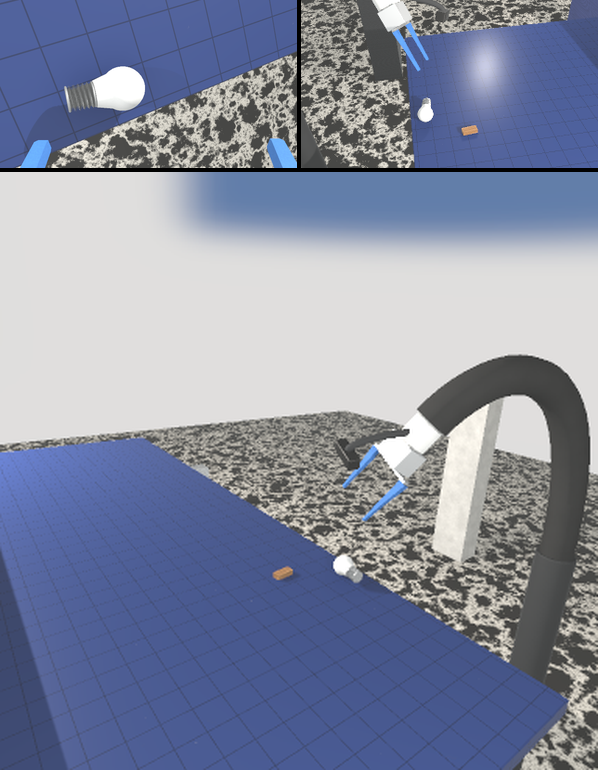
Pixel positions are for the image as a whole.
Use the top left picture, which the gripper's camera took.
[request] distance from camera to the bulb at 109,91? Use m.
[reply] Roughly 0.252m from the viewpoint.
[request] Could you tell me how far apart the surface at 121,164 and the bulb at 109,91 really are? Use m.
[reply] roughly 0.944m
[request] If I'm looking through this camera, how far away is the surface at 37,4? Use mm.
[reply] 256mm.
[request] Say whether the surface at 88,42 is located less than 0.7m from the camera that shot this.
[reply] Yes
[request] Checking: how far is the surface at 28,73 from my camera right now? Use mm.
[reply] Approximately 262mm.
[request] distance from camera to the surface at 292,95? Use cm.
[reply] The depth is 139.1cm.
